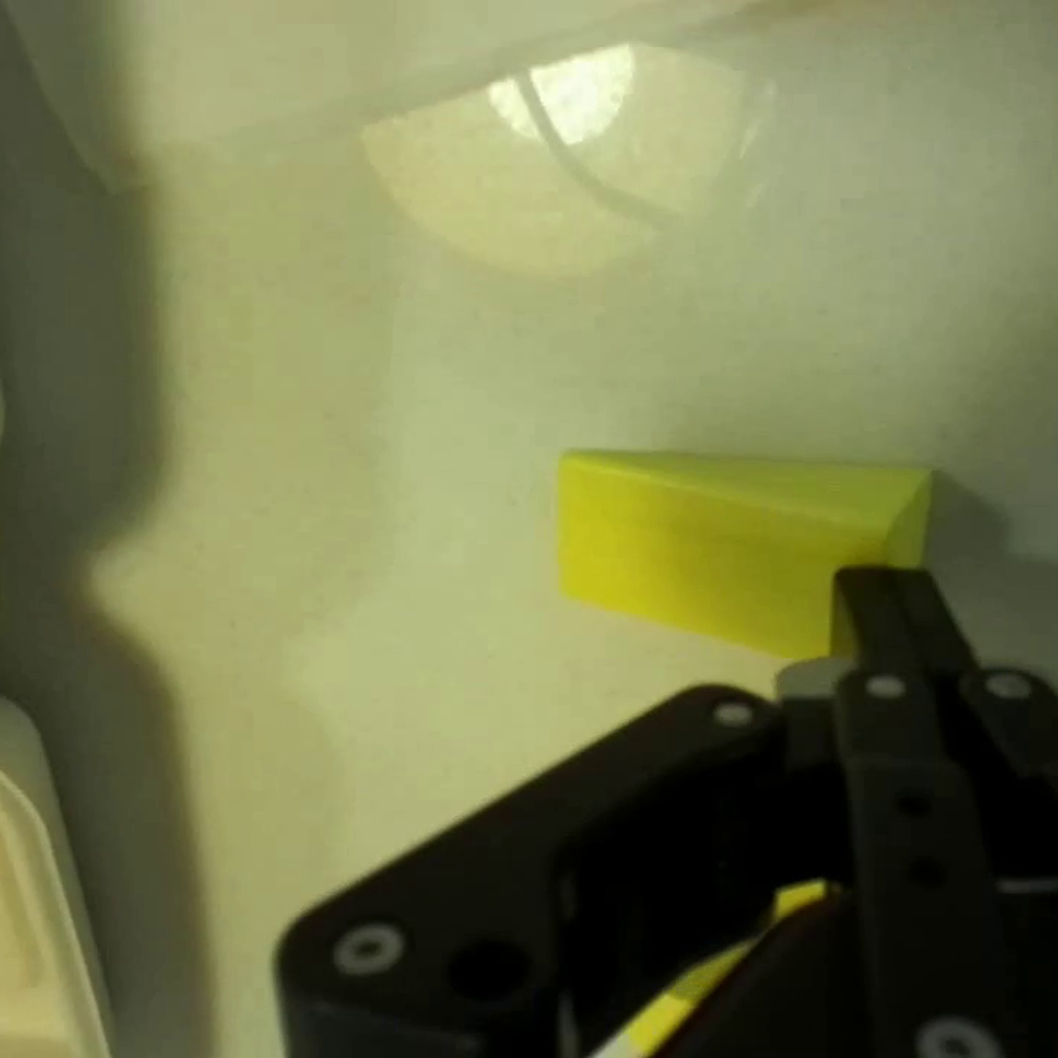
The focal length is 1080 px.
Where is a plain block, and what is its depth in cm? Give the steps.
Position in the image: (692, 550)
Endpoints: (556, 545), (899, 567)
Span in pixels = sqrt((899 - 556)**2 + (567 - 545)**2) = 344 px
Actual span ~ 6.0 cm
Depth = focal length * actual span / span in pixels = 1080 * 6.0 / 344 = 18.8 cm
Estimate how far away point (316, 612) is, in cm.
20.7
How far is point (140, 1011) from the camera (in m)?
0.263
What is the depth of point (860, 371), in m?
0.179
